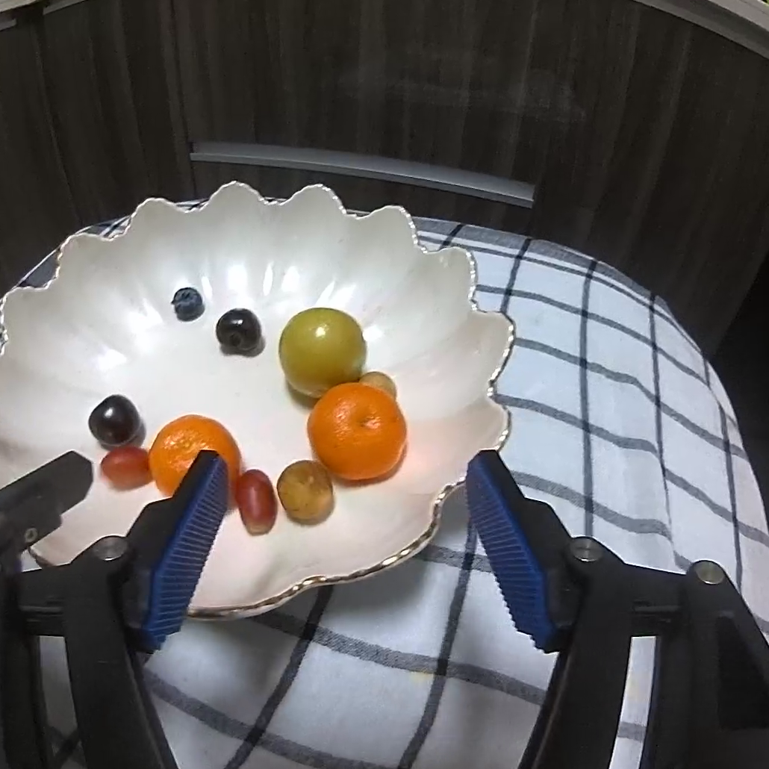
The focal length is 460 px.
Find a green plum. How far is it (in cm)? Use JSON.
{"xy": [322, 349], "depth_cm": 23.4}
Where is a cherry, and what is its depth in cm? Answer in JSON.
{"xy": [239, 331], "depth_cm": 27.4}
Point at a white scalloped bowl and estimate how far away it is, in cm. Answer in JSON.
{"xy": [415, 296], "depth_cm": 28.3}
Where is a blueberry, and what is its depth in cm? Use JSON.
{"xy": [188, 302], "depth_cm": 30.2}
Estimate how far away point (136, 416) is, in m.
0.228
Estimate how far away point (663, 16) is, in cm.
38.2
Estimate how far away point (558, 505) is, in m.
0.209
